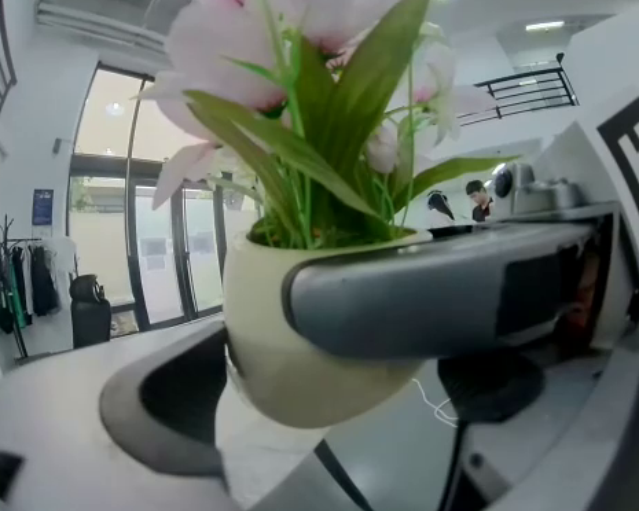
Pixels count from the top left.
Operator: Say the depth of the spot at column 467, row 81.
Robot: 254.4 cm or so.
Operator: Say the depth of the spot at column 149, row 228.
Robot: 284.8 cm or so.
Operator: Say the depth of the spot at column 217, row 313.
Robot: 369.3 cm or so.
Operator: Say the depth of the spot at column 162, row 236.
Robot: 302.3 cm or so.
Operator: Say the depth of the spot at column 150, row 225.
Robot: 286.2 cm or so.
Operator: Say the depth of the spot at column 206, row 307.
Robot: 357.1 cm or so.
